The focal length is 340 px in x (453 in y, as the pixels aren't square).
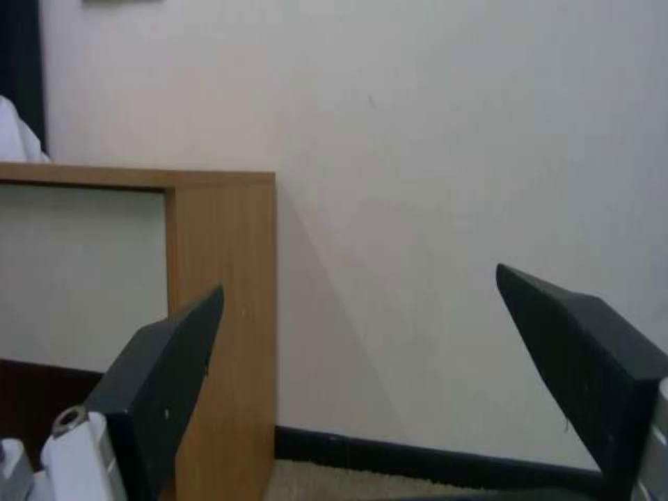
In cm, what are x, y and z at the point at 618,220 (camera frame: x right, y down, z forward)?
(48.3, -4.0, 56.4)

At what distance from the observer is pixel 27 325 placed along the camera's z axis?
35.9 centimetres

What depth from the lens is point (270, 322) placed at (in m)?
0.63

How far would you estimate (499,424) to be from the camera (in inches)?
25.01

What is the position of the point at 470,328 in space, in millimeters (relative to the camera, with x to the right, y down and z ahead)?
(252, 105, 621)

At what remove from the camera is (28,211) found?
1.107 ft

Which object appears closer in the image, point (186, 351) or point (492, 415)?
point (186, 351)

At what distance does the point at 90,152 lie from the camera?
0.68 metres

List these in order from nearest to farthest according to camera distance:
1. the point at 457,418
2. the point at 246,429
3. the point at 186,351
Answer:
the point at 186,351
the point at 246,429
the point at 457,418

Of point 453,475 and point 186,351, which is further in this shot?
point 453,475

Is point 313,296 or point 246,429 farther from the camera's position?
point 313,296

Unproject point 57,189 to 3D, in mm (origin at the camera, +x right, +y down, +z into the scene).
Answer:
(-272, -46, 329)

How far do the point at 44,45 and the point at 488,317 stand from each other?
0.94 m

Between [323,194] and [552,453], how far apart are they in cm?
56.5

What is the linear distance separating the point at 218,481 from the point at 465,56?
2.021 ft

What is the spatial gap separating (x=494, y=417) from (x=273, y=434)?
430 mm

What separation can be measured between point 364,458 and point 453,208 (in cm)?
40.5

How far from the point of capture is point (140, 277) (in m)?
0.33

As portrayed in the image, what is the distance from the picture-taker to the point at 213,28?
2.030ft

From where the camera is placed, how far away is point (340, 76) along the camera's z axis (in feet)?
1.97

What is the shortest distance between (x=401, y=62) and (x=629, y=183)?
0.41m

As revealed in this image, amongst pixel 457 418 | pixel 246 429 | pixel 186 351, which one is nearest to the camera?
pixel 186 351

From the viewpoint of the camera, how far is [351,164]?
61.5cm
